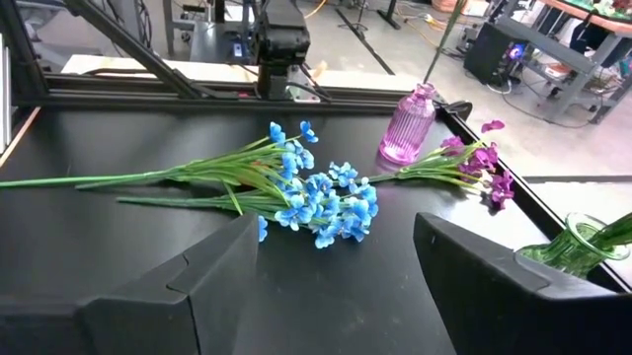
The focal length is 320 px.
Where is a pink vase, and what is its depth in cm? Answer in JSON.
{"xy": [407, 125], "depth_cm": 48.6}
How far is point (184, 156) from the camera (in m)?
0.447
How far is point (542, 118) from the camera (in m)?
2.868
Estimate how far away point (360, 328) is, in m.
0.311
